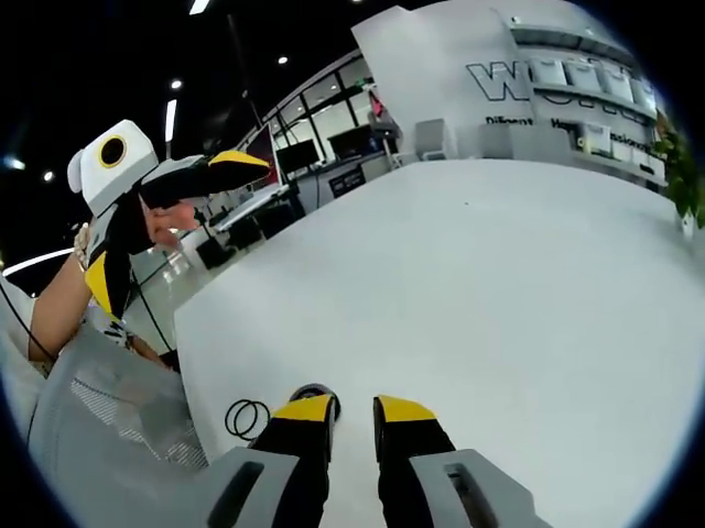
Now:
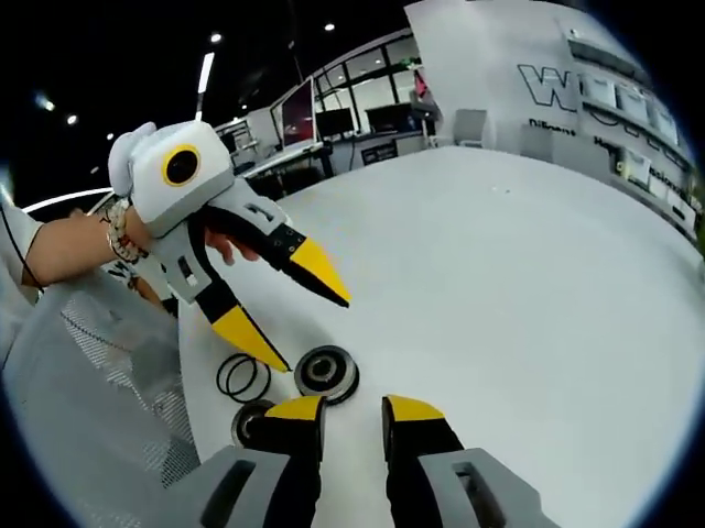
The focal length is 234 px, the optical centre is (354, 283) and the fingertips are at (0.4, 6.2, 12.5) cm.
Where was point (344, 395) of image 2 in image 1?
[335, 418]
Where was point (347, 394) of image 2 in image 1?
[335, 418]
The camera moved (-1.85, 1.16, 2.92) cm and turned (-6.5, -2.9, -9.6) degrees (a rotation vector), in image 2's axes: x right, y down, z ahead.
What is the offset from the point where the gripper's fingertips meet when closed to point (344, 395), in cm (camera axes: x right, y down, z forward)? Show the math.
In image 1: (335, 418)
Lens distortion: too large to triangulate
Depth by eye ~ 13.5 cm
Right of the camera ~ -0.6 cm
Down from the camera ~ 7.1 cm
From the fingertips = (right, down, depth) - fingertips = (-0.6, 7.1, 13.5) - (0.4, 6.2, 12.5) = (-1.0, 0.9, 1.0) cm
Would the fingertips close on that exact spot? maybe
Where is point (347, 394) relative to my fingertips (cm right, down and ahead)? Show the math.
In image 1: (335, 418)
Lens distortion: too large to triangulate
Depth by eye ~ 13.6 cm
Right of the camera ~ -0.4 cm
Down from the camera ~ 7.0 cm
From the fingertips = (right, down, depth) - fingertips = (-0.4, 7.0, 13.6) - (0.4, 6.2, 12.5) = (-0.8, 0.8, 1.1) cm
Would the fingertips close on that exact spot? maybe
